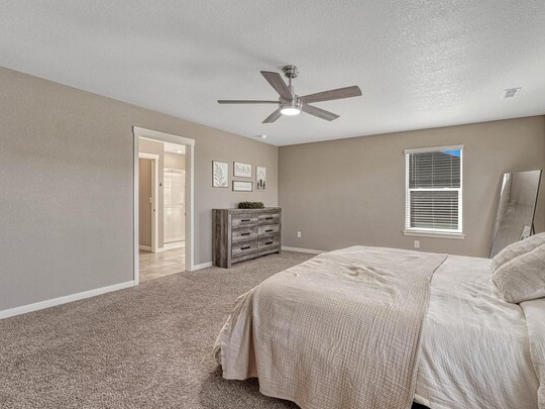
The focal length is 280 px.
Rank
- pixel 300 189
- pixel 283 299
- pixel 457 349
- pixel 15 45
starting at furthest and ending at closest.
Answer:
1. pixel 300 189
2. pixel 15 45
3. pixel 283 299
4. pixel 457 349

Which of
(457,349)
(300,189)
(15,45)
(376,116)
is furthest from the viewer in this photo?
(300,189)

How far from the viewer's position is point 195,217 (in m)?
4.79

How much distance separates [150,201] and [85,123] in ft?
10.4

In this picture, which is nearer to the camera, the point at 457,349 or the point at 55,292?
the point at 457,349

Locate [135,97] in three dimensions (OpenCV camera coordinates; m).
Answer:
(-1.70, -1.34, 3.64)

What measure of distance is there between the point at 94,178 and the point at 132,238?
927 millimetres

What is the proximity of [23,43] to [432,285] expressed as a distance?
3636mm

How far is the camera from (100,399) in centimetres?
176

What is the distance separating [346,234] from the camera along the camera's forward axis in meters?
5.65

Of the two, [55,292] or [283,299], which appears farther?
[55,292]

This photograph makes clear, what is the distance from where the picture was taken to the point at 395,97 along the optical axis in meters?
3.30

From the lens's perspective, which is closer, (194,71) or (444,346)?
(444,346)

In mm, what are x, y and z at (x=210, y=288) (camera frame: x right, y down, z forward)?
(-799, 1099, 3783)

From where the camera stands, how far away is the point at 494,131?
4133mm

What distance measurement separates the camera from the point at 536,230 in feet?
12.7

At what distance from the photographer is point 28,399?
179cm

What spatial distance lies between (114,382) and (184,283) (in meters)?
2.14

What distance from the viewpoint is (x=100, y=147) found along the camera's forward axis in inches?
143

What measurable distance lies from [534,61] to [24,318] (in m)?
5.32

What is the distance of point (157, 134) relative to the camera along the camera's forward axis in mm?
4209

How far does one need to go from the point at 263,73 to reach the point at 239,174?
3.64 m

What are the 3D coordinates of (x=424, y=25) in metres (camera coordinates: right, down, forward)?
(1.10, -1.28, 1.93)
